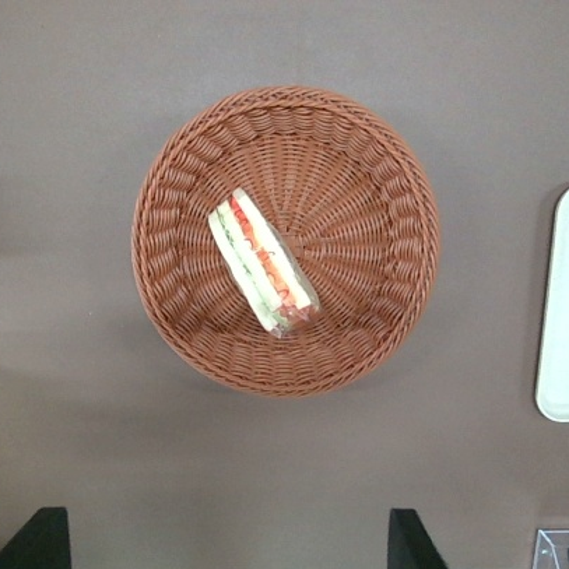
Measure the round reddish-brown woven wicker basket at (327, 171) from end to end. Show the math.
Real size ≈ 29.0 cm
Endpoints: (285, 87), (285, 394)
Size in the image = 394 − 87 = 307 px
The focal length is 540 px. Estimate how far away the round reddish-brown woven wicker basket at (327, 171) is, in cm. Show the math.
Depth = focal length × real size ÷ size in the image = 540 × 29.0 ÷ 307 = 51.0 cm
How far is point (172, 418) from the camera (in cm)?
62.3
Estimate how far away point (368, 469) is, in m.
0.641
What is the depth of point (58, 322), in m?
0.591
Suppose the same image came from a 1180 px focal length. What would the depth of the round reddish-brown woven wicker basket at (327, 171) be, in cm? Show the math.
Depth = focal length × real size ÷ size in the image = 1180 × 29.0 ÷ 307 = 111.5 cm
